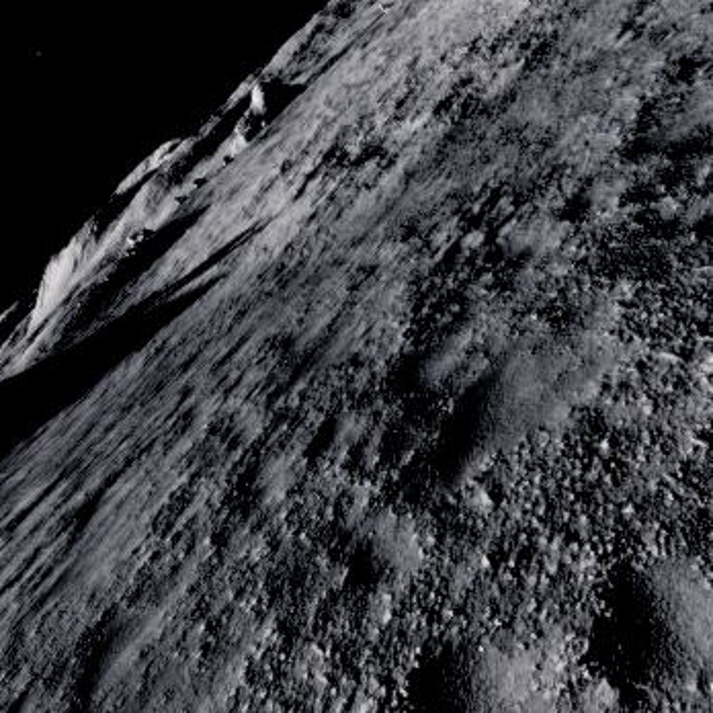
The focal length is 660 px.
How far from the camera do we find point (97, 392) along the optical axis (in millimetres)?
19455

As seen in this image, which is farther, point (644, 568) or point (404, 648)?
point (404, 648)

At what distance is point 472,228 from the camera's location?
9.97 metres

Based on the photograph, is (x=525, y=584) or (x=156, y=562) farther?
(x=156, y=562)

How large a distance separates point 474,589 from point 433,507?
941 mm

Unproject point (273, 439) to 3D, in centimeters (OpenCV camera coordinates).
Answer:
(-105, 99, 796)

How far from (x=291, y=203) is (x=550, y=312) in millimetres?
20857

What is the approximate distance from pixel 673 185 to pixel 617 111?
3.50 meters

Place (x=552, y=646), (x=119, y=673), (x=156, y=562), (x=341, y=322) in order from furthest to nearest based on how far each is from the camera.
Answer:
(x=341, y=322) > (x=156, y=562) > (x=119, y=673) > (x=552, y=646)

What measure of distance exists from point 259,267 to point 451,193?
891 centimetres

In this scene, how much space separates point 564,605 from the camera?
3.73m

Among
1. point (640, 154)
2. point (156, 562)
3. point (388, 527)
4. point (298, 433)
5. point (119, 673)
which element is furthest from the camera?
point (640, 154)

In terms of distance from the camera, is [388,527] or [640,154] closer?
[388,527]

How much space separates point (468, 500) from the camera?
4896 mm

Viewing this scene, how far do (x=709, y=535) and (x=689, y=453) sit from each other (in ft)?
2.06

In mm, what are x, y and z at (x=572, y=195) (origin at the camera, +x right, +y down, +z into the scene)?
(2640, -2044, 8538)

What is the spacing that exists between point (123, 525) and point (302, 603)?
177 inches

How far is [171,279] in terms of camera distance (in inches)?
1415

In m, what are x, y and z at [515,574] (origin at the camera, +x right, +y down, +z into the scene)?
(0.90, 1.27, 4.10)

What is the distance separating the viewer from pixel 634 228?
22.5 feet

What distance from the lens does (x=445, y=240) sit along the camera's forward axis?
10.3 metres

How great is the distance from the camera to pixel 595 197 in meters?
8.05

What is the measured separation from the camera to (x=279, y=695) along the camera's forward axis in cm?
437
